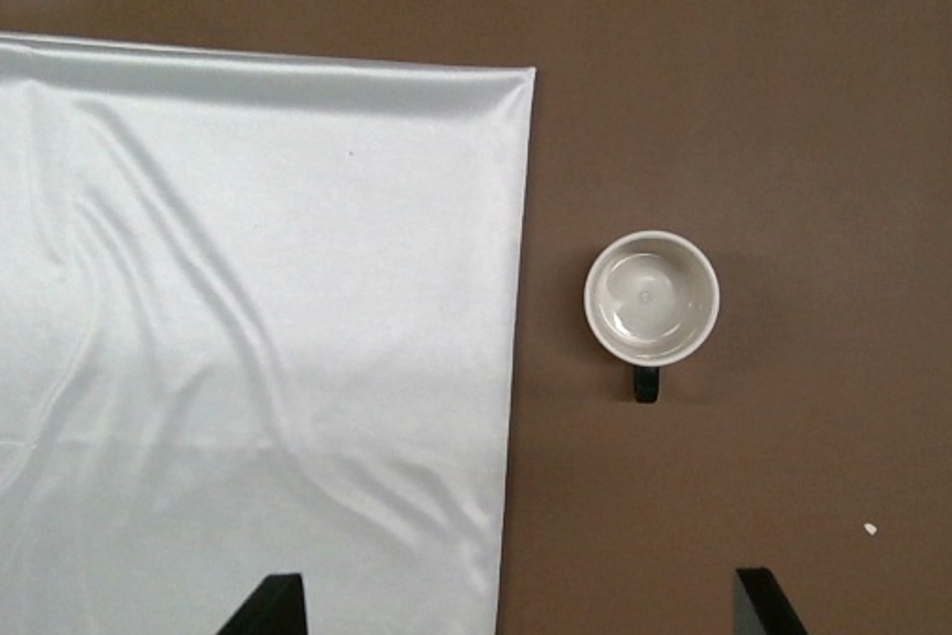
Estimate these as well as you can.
Along the approach axis, how far is the mug at x=650, y=295 ahead of the jaws?
A: 1280 mm B: 742 mm C: 430 mm
C
The mug at x=650, y=295 - up or down from the tool axis in the wrist image?
A: up B: down
A
Would you say the mug at x=650, y=295 is left or right of the gripper?
A: right B: left
A
